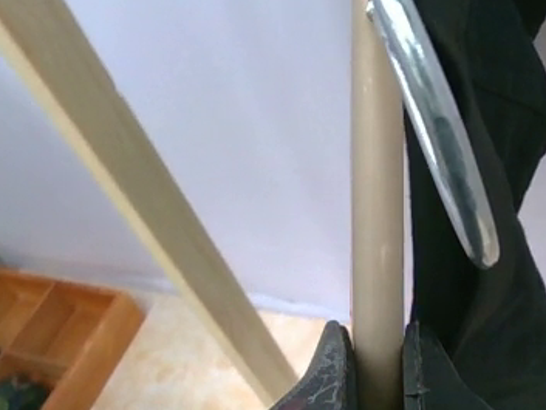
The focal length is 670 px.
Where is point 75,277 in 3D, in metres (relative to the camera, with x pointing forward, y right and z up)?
(0.799, -0.214, -0.083)

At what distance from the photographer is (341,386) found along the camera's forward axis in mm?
103

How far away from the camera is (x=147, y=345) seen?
71.4 centimetres

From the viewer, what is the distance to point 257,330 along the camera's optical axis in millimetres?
356

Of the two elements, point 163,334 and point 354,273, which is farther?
point 163,334

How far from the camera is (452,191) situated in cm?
11.4

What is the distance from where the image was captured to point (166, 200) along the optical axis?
289 mm

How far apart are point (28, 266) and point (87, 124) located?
62.9cm

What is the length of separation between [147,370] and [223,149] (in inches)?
10.46

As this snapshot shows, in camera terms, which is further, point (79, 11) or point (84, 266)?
point (84, 266)

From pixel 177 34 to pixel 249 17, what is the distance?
2.44 inches

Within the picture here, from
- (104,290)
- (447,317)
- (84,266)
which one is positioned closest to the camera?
(447,317)

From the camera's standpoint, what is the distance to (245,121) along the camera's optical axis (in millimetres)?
513

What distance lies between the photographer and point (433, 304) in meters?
0.137

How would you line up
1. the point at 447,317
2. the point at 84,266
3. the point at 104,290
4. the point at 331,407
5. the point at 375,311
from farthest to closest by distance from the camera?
the point at 84,266, the point at 104,290, the point at 447,317, the point at 375,311, the point at 331,407

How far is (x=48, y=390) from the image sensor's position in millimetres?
673

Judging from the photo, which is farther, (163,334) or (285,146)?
(163,334)

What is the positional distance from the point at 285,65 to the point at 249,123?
0.230ft

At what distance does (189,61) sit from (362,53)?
385mm

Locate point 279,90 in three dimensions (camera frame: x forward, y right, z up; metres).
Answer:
(0.474, 0.006, 0.078)

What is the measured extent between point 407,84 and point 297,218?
467 millimetres

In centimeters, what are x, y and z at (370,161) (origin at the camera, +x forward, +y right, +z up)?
(12.0, 1.8, 0.8)

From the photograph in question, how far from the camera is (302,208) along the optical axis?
1.851 ft
